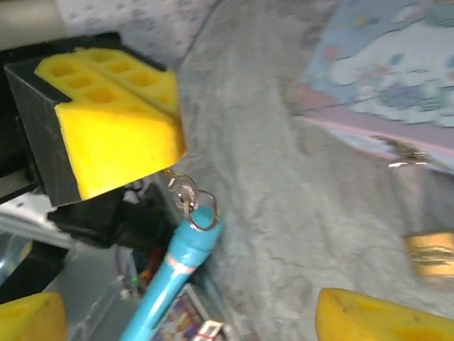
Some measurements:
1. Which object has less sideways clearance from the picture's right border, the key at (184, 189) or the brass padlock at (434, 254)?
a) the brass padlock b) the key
a
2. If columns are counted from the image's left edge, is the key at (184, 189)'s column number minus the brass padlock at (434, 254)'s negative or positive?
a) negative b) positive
a
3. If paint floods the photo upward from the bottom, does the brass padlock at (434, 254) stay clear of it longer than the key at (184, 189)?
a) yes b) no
b
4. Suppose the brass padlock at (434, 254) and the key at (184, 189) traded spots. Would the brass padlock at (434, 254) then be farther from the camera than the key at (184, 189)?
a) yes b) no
b
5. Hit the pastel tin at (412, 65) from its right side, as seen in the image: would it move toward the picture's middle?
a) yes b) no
a
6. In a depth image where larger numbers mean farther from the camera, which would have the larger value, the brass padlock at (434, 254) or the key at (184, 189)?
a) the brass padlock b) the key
a
